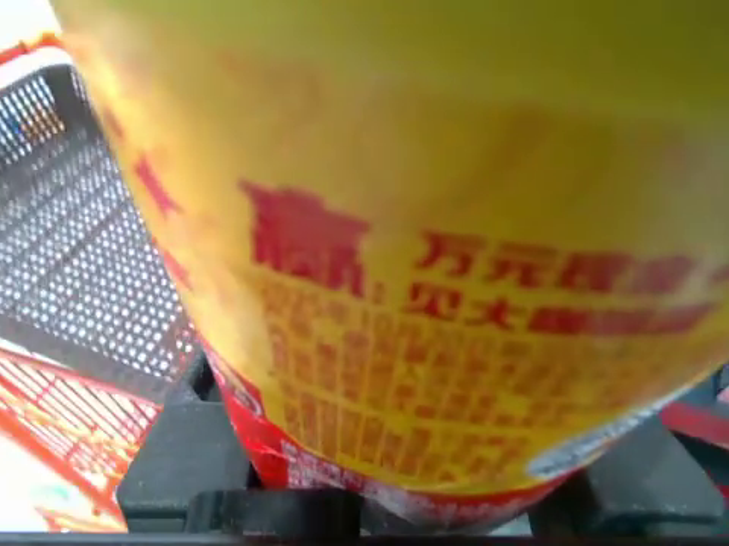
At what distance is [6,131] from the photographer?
552mm

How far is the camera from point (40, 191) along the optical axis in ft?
1.697

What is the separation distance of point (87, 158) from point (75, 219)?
100 millimetres

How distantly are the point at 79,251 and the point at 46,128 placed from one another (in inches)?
9.10

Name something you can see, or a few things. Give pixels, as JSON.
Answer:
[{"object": "chip canister", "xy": [438, 228]}]

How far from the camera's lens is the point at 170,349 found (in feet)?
1.351

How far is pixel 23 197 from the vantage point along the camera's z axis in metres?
0.509

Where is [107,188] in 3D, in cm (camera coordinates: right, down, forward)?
(-28.0, -9.2, 52.9)

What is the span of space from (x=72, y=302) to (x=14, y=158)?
247 mm

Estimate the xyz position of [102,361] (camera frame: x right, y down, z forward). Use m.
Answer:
(-0.213, 0.072, 0.394)

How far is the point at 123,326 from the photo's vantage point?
0.423 m

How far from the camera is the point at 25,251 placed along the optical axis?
18.35 inches

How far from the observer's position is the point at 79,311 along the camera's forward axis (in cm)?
42.9

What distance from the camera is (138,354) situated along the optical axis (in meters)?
0.408

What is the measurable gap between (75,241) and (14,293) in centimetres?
7.3
